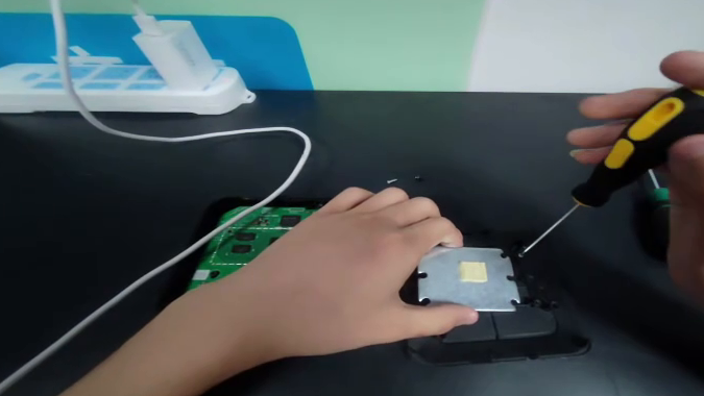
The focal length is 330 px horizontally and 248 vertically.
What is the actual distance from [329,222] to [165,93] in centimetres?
27.8

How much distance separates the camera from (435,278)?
199 mm

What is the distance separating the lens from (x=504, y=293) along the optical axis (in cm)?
19.4

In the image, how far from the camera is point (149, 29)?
0.987 ft

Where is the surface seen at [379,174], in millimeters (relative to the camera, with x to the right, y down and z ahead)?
(25, -28, 287)

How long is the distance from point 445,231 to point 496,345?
9.1 centimetres

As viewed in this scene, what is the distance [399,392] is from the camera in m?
0.177

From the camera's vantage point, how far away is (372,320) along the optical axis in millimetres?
152

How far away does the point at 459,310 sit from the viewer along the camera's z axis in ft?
0.573

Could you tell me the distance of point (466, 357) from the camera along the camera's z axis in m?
0.177

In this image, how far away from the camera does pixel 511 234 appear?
0.223 m

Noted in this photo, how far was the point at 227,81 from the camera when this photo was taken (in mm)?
368

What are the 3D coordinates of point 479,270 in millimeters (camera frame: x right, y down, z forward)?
(81, 62, 200)

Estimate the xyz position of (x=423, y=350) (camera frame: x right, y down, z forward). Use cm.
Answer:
(4.1, 11.4, 18.3)
